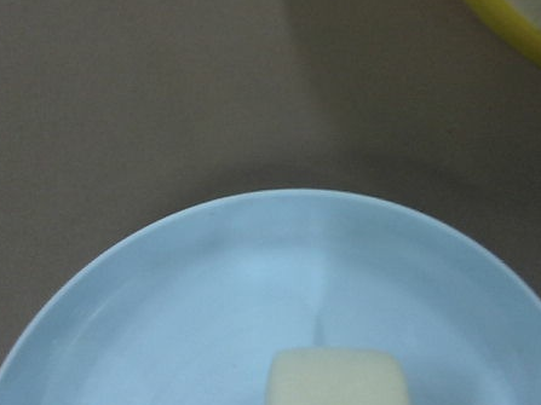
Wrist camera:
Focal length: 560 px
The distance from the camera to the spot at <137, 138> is 7 in.
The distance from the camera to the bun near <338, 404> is 5 in.
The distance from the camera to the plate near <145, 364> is 7 in.
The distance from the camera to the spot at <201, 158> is 7 in.
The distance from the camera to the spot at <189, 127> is 7 in.
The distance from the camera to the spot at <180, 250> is 7 in.
